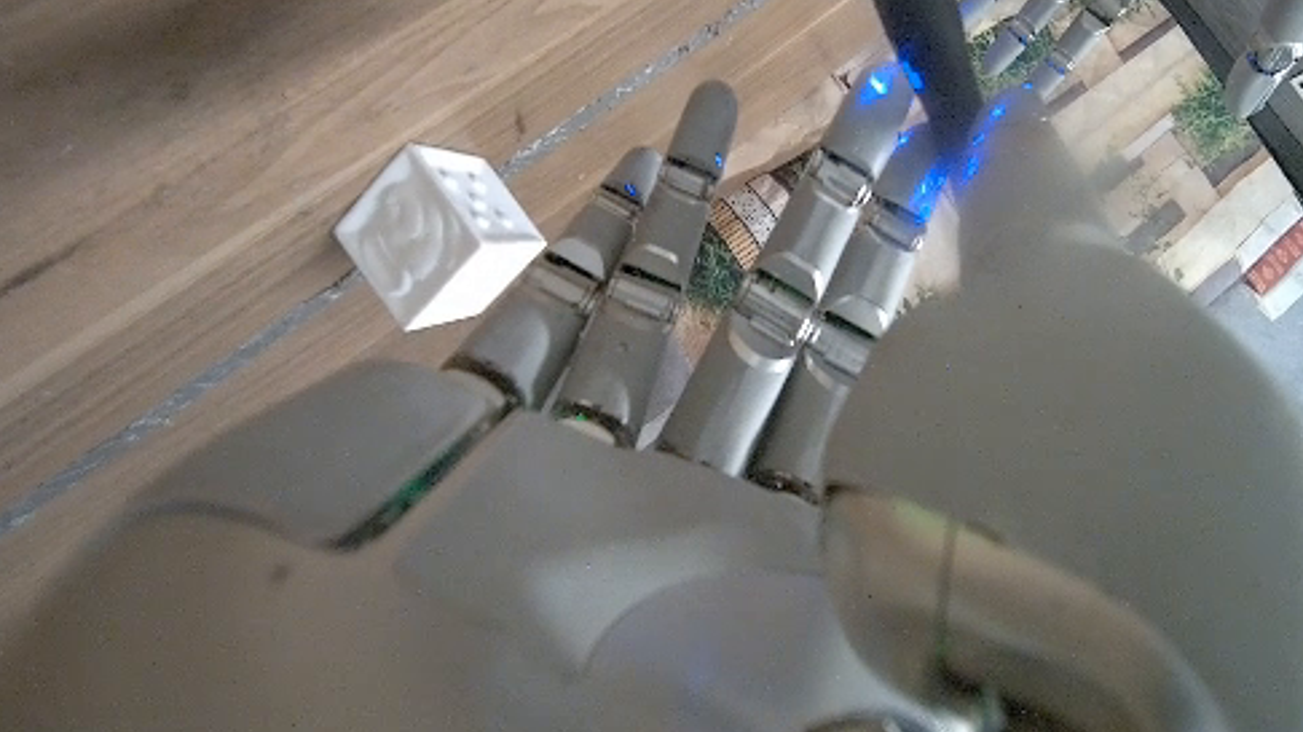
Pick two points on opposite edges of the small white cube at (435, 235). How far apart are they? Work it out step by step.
Physical size: about 7.1 cm
Edges: (370, 284), (503, 185)
Size in the image = sqrt((503 - 370)^2 + (284 - 185)^2) = 166 px
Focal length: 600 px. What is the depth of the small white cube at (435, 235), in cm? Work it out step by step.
Depth = focal length * physical size / size in the image = 600 * 7.1 / 166 = 25.7 cm
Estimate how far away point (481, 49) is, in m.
0.232
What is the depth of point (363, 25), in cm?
18.5
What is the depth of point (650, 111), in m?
0.394
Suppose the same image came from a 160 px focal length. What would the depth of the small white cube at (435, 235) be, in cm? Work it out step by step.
Depth = focal length * physical size / size in the image = 160 * 7.1 / 166 = 6.8 cm
